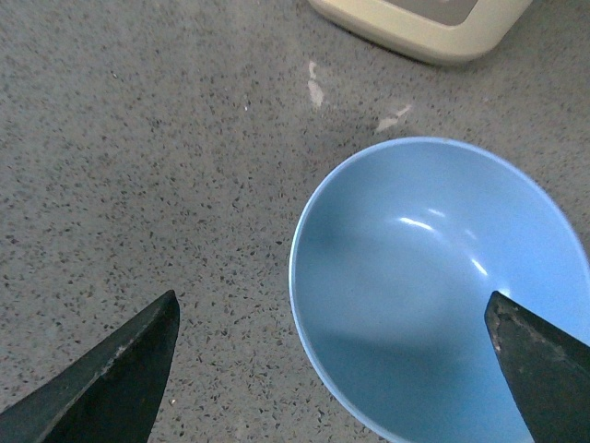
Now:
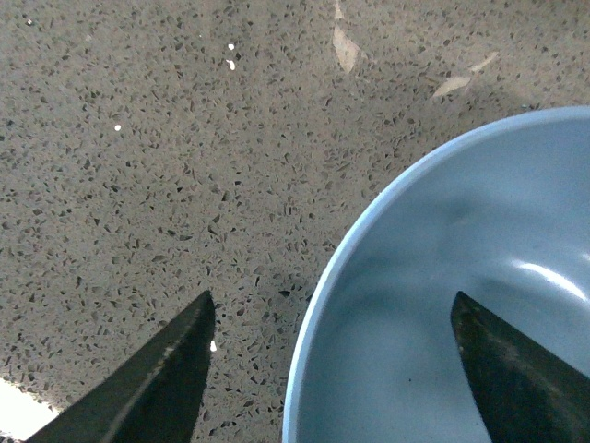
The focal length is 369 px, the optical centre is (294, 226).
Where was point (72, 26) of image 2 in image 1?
[143, 79]
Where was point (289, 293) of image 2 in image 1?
[282, 242]
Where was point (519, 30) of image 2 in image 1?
[418, 94]
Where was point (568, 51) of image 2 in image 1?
[446, 108]
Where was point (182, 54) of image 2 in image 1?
[214, 100]
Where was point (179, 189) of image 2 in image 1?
[214, 180]
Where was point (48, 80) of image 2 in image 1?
[128, 112]
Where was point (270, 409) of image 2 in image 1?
[270, 308]
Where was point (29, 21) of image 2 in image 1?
[115, 75]
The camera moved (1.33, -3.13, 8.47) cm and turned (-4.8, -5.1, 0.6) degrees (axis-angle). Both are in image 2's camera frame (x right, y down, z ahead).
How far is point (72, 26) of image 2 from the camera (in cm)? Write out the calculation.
Same point in image 1: (143, 79)
Lens distortion: small
Corrected for the turn = (143, 79) rotated by (4.8, 5.1, -0.6) degrees = (174, 49)
Shift in x = 174 - 72 = 102 px
Pixels from centre = 174 - 294 = -120 px
Depth = (focal length * move right - pixels from centre * move ahead) / shift = (369 * 1.33 - (-120) * 8.47) / 102 = (490.77 - (-1016.4)) / 102 = 1507.17 / 102 = 14.8 cm
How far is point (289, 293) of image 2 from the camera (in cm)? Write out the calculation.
Same point in image 1: (282, 242)
Lens distortion: small
Corrected for the turn = (282, 242) rotated by (4.8, 5.1, -0.6) degrees = (315, 211)
Shift in y = 211 - 293 = -82 px
Pixels from centre = 211 - 226 = -15 px
Depth = (focal length * move down - pixels from centre * move ahead) / shift = (369 * (-3.13) - (-15) * 8.47) / (-82) = (-1154.97 - (-127.05)) / (-82) = -1027.92 / (-82) = 12.5 cm
